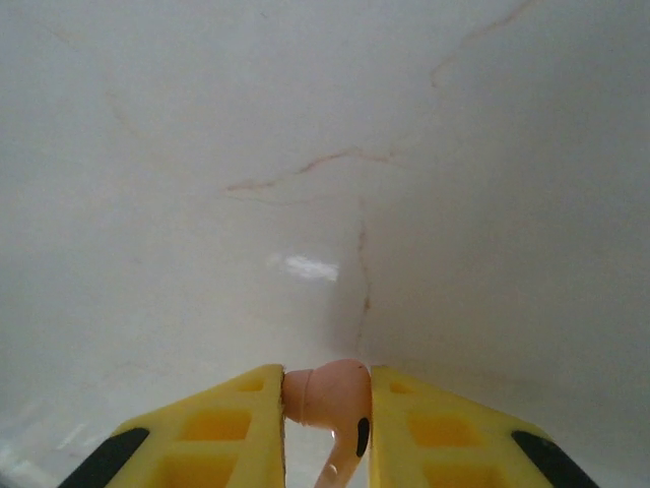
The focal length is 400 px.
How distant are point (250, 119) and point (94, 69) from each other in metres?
0.050

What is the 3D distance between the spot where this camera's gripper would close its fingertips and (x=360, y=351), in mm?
12

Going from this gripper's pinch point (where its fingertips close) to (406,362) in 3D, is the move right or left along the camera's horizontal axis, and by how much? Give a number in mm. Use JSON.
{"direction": "right", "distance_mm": 19}

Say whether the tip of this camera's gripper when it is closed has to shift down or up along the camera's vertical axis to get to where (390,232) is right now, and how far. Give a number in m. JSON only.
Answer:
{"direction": "up", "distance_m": 0.036}

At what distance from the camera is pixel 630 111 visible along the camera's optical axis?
6.1 cm

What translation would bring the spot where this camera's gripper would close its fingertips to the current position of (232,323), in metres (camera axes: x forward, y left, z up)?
(0.022, 0.028, 0.010)

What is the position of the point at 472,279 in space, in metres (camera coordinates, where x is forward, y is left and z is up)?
(0.081, -0.030, -0.007)

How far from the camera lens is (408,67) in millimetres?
72

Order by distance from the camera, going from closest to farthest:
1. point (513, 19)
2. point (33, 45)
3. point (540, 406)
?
point (513, 19) < point (540, 406) < point (33, 45)

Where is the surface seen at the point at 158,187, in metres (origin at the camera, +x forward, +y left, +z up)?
(0.110, 0.045, 0.016)

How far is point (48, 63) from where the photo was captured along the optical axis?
112 millimetres

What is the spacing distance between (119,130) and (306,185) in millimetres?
58

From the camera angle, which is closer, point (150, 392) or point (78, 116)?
point (78, 116)

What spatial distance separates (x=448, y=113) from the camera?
7.2 cm

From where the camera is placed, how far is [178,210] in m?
0.110

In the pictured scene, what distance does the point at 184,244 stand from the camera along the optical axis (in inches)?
4.45

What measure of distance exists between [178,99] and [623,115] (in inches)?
3.57

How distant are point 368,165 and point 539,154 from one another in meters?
0.031

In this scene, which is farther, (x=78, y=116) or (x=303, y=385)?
(x=78, y=116)

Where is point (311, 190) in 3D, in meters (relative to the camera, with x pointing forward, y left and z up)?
(0.090, 0.003, 0.012)

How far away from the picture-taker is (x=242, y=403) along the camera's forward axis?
0.236ft

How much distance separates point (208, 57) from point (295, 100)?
2.4cm

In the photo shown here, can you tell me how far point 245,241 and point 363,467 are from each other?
0.072 m

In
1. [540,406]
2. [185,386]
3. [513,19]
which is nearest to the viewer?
[513,19]

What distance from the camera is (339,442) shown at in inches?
3.26

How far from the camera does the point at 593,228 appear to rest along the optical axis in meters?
0.069

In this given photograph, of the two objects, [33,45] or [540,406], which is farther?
[33,45]
